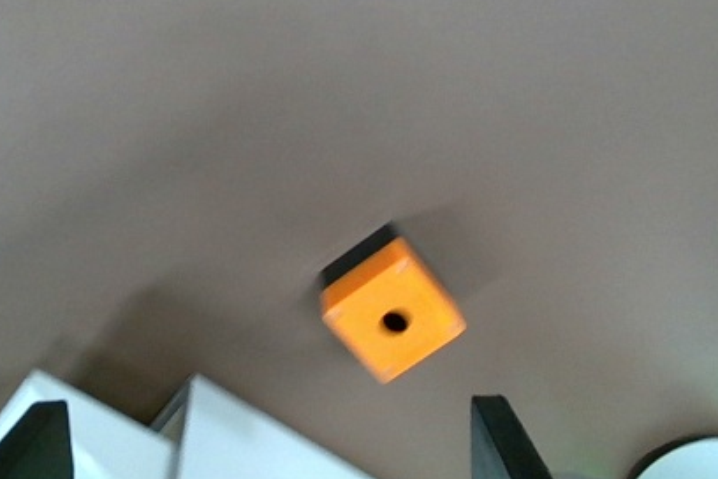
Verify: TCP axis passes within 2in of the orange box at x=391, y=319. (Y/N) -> N
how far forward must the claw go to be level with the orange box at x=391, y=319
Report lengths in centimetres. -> about 32.8cm
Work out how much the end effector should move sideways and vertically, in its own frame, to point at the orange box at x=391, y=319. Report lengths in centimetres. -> right 7.0cm, then down 9.4cm
